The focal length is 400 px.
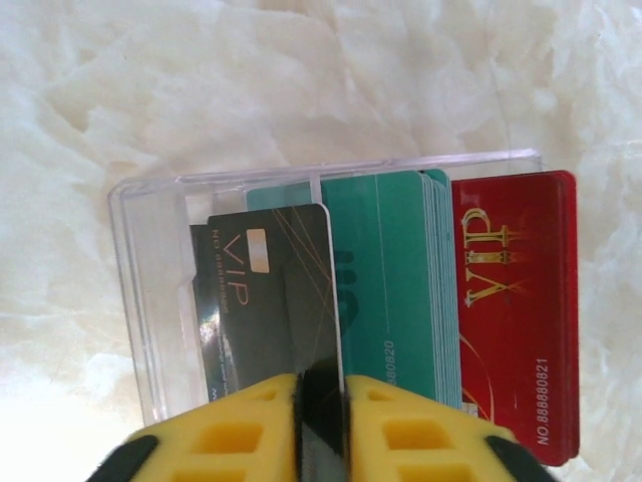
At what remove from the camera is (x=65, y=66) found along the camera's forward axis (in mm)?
119

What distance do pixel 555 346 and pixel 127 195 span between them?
138 mm

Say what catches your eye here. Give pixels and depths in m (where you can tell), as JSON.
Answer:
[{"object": "clear plastic tray", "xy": [150, 301]}, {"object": "dark VIP card", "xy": [266, 291], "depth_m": 0.095}]

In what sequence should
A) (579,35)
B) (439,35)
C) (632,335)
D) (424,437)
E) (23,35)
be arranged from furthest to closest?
(632,335) → (579,35) → (439,35) → (23,35) → (424,437)

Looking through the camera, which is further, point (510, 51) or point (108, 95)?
point (510, 51)

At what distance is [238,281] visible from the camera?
0.103 metres

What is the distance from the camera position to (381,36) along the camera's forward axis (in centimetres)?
16.1

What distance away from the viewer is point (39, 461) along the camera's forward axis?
125mm

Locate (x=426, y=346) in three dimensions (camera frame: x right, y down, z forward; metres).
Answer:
(0.027, 0.026, 0.099)

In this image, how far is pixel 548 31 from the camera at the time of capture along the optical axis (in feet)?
0.652

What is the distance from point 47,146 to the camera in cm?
11.9

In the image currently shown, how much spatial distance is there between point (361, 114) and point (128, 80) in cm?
8.6

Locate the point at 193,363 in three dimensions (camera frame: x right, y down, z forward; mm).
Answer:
(-46, 42, 141)

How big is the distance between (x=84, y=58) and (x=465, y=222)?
0.127 m

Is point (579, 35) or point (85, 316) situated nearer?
point (85, 316)

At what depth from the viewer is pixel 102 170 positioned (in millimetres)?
126

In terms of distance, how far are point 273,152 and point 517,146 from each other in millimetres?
127

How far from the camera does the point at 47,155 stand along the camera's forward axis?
119 mm
